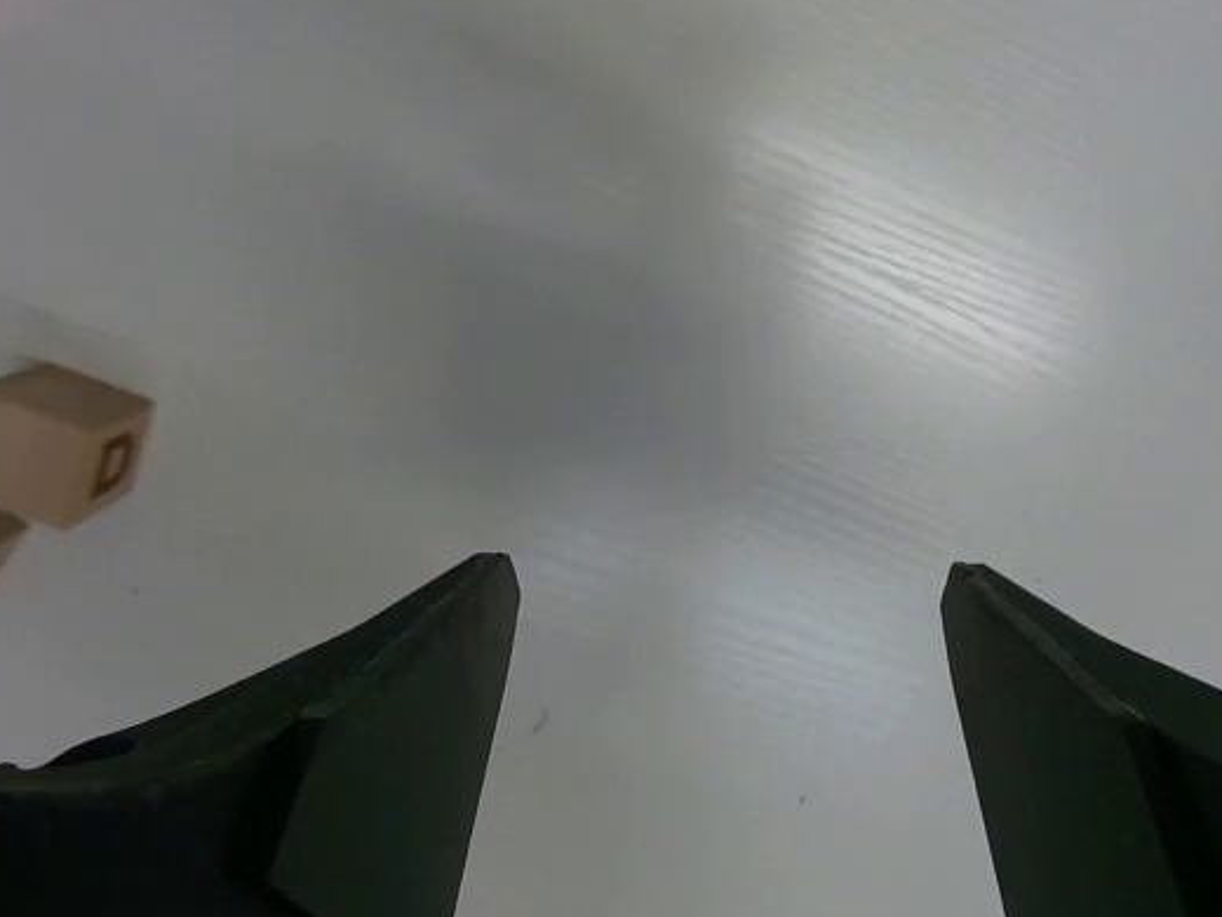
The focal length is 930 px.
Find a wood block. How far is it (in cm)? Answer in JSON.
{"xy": [55, 433], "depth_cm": 22.8}
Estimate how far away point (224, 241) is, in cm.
24.4
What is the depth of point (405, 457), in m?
0.265
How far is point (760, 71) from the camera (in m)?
0.238
